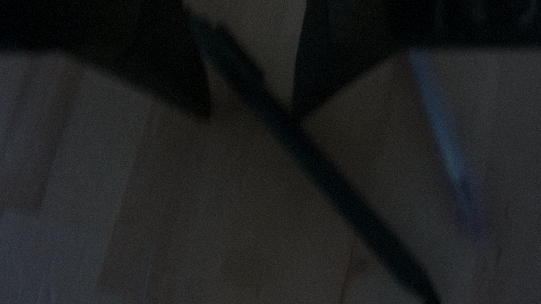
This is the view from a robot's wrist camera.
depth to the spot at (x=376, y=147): 11 cm
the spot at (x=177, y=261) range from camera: 10 cm
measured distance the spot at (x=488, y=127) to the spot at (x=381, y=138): 4 cm
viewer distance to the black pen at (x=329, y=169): 10 cm
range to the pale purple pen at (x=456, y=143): 11 cm
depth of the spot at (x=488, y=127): 11 cm
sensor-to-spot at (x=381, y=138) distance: 11 cm
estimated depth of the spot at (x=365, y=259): 10 cm
